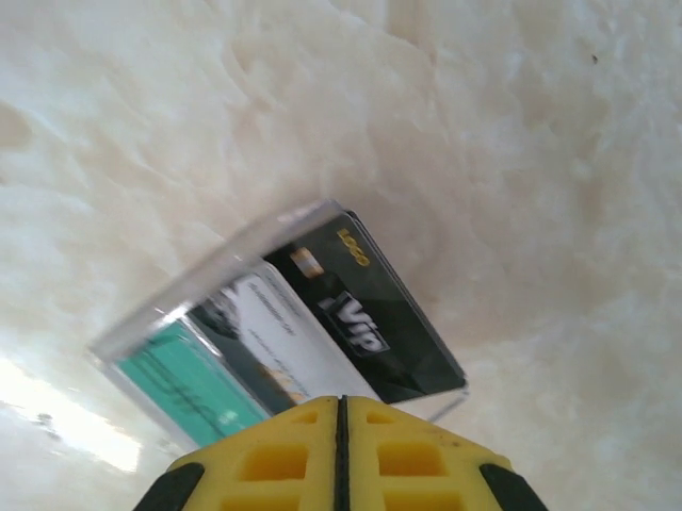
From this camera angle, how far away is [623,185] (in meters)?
0.275

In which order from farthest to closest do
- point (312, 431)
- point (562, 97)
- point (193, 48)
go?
point (562, 97) → point (193, 48) → point (312, 431)

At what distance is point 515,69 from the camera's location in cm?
23.6

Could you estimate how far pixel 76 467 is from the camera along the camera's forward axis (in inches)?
7.42

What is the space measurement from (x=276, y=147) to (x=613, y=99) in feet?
0.715

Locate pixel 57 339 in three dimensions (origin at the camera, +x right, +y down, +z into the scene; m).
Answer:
(-0.123, 0.034, 0.179)

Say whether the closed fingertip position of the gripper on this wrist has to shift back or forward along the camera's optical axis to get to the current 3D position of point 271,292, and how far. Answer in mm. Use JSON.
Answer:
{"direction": "forward", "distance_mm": 56}

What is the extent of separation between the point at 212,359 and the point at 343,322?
5.2 cm

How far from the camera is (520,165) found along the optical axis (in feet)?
0.806

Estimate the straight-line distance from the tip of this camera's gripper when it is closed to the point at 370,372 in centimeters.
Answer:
8.7

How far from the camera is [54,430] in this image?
18.4 centimetres

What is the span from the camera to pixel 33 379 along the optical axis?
0.585ft

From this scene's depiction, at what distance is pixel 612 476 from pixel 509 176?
0.243m

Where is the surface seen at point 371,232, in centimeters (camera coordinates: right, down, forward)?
(1.6, -1.4, 22.1)

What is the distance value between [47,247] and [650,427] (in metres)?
0.409

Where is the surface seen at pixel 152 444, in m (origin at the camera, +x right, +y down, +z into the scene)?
(-0.090, 0.088, 0.198)

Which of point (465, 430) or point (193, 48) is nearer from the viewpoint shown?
point (193, 48)

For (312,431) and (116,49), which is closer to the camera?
(312,431)

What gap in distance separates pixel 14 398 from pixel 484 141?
26.1 centimetres

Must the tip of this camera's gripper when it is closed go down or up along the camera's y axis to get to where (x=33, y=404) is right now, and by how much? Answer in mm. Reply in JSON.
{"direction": "down", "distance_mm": 27}

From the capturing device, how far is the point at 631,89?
0.874ft

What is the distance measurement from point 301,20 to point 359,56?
0.032 metres

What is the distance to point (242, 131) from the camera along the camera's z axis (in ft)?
0.634

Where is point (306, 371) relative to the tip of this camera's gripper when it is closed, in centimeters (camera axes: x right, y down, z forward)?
(-1.4, 0.9, 7.2)

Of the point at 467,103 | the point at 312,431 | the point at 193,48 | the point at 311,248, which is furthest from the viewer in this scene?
the point at 467,103

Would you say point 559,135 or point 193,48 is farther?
point 559,135

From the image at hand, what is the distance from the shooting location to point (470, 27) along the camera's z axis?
0.224 meters
